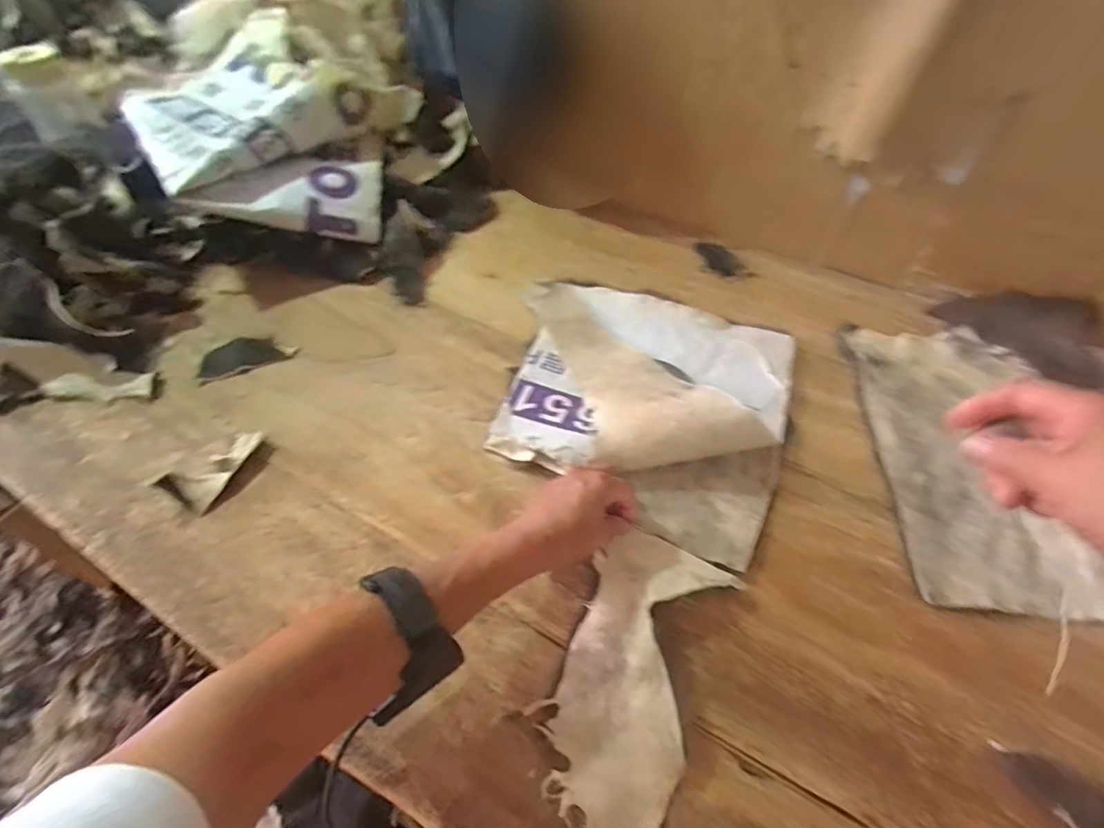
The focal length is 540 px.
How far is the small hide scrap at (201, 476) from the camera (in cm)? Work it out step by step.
Endpoints: (153, 487), (261, 433)
Physical span ≈ 11.5 cm
Span in pixels = √((261 − 153)² + (487 − 433)²) = 121 px
Depth = focal length × physical span / span in pixels = 540 × 11.5 / 121 = 51.3 cm
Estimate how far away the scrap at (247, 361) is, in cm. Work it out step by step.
Endpoints: (196, 378), (296, 347)
Physical span ≈ 12.0 cm
Span in pixels = √((296 − 196)² + (378 − 347)²) = 105 px
Depth = focal length × physical span / span in pixels = 540 × 12.0 / 105 = 61.7 cm
